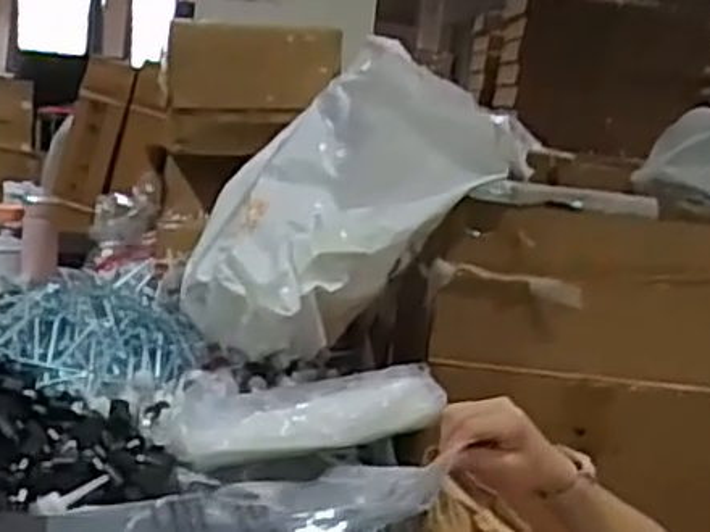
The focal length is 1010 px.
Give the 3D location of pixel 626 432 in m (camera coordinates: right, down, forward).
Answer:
(0.415, 0.255, 1.542)

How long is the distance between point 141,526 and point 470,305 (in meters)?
0.935

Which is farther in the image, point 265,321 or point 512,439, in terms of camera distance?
point 265,321

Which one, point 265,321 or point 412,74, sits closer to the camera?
point 265,321

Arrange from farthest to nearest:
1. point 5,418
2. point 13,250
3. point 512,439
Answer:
point 13,250
point 5,418
point 512,439

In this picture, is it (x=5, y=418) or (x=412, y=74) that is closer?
(x=5, y=418)

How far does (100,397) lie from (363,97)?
0.719 m

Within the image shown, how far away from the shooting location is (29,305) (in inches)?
45.09

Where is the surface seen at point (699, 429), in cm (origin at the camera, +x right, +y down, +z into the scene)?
(52.3, 24.9, 153.3)

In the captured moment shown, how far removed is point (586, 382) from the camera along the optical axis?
5.052 ft

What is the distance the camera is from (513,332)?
157.2 centimetres

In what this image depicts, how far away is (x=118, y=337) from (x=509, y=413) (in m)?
0.592

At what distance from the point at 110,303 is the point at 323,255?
29.0cm

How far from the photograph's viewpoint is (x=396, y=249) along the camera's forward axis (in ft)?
4.755

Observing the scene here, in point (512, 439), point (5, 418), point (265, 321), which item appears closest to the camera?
point (512, 439)

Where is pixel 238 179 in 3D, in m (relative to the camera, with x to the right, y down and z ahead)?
(-0.185, -0.136, 1.592)

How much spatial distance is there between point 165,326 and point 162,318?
2.0 cm

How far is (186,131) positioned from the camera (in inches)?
70.40

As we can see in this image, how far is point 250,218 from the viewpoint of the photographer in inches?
58.68

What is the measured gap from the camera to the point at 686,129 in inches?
101.41

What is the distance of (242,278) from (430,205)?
1.004 feet

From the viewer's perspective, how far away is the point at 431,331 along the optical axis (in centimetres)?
163.0

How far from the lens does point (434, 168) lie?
1507 mm
